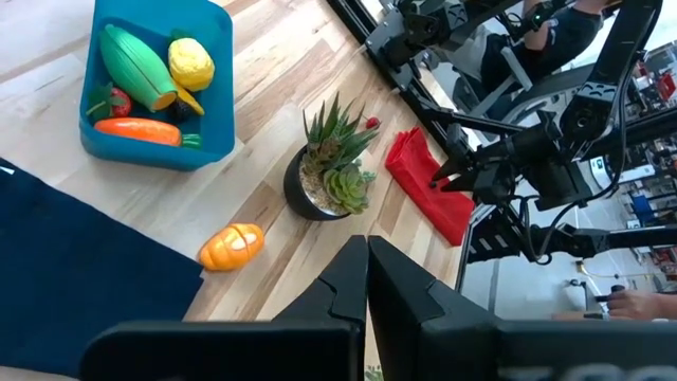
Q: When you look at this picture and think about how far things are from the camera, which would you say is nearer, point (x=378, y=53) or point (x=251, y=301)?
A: point (x=251, y=301)
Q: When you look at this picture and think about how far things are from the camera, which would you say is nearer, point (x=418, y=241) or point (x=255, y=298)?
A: point (x=255, y=298)
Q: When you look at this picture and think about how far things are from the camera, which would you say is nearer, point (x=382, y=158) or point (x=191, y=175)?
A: point (x=191, y=175)
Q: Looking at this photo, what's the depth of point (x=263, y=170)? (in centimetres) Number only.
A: 43.7
